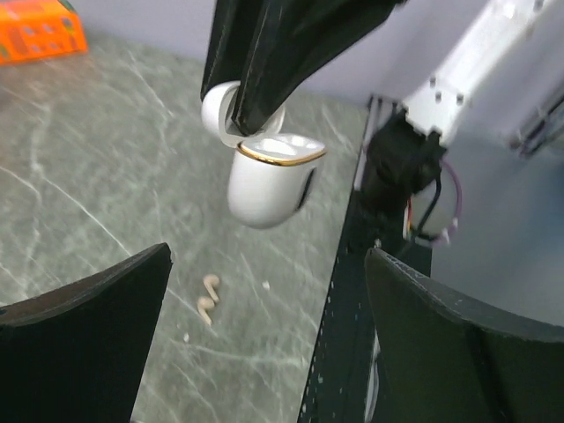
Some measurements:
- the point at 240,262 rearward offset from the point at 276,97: 11.7 inches
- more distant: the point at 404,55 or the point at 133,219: the point at 404,55
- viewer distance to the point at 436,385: 3.2 inches
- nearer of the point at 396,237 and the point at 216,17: the point at 216,17
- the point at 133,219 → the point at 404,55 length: 21.3 inches
